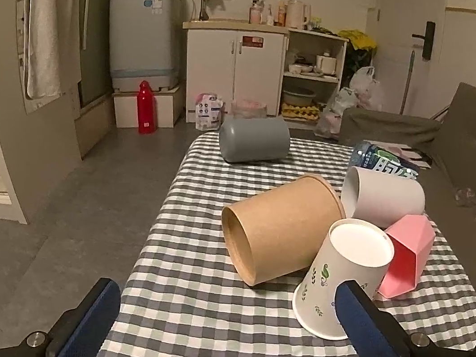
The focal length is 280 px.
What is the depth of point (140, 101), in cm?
176.0
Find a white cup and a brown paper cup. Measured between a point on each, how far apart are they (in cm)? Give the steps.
White cup: at (357, 251), depth ≈ 17.5 cm
Brown paper cup: at (275, 231), depth ≈ 20.5 cm
Difference in the image plane ≈ 5.6 cm
Depth difference = 20.5 − 17.5 = 3.0 cm
Distance = √(difference in the image plane² + depth difference²) = √(5.6² + 3.0²) = 6.4 cm
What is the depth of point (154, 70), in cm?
174.1
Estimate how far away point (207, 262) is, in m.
0.265
